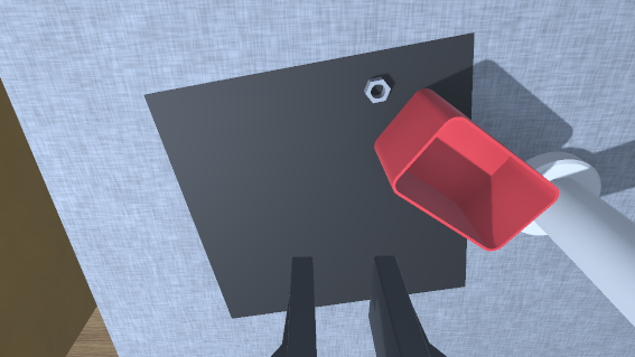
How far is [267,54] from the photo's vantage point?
1.023 feet

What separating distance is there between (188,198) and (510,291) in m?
0.399

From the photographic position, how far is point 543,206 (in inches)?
12.12

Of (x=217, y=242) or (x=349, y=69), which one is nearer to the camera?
(x=349, y=69)

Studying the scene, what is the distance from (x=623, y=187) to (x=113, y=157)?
522mm

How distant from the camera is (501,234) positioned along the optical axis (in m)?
0.329

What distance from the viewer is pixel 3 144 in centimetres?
51.9

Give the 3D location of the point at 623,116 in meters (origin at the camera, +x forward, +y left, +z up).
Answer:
(0.356, -0.288, 0.059)

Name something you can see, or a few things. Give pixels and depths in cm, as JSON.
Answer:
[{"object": "bin", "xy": [460, 172], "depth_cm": 37.3}, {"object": "nut", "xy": [382, 94], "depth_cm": 32.7}]

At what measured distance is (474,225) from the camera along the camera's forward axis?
35.5 centimetres

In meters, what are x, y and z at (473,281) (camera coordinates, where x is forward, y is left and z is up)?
(0.451, -0.187, -0.124)

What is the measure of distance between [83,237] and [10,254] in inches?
9.49

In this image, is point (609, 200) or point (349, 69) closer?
point (349, 69)

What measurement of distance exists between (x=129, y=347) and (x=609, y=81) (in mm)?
623

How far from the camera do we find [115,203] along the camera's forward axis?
37.6cm

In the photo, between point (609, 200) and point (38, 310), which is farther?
point (38, 310)

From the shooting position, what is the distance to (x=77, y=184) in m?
0.363

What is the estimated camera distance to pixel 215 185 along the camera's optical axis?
0.371m
